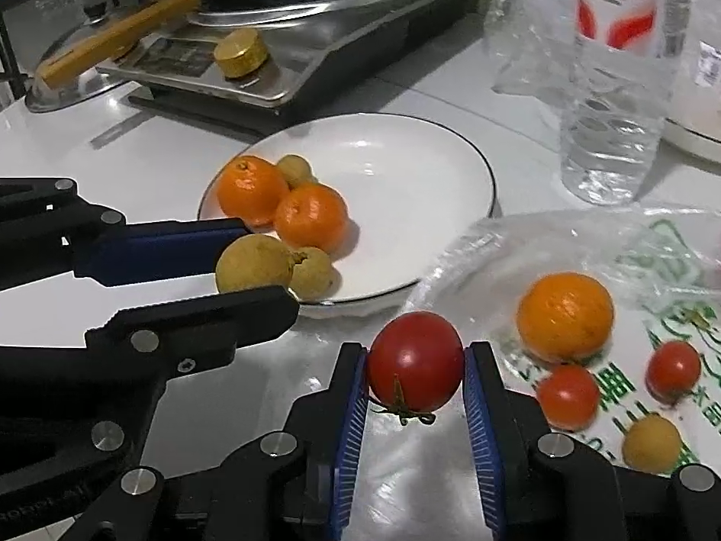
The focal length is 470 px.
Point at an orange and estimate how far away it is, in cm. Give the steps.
Position in the image: (566, 313)
Endpoints: (564, 272), (564, 362)
Size in pixels = 362 − 272 = 90 px
Physical size ≈ 4.0 cm
Depth = focal length × physical size / size in pixels = 470 × 4.0 / 90 = 20.9 cm
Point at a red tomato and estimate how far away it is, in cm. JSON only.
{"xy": [566, 395], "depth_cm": 18.0}
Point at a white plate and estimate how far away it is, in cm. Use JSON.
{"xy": [410, 178], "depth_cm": 31.3}
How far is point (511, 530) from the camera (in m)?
0.064
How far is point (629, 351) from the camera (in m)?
0.215
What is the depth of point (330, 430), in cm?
8.4
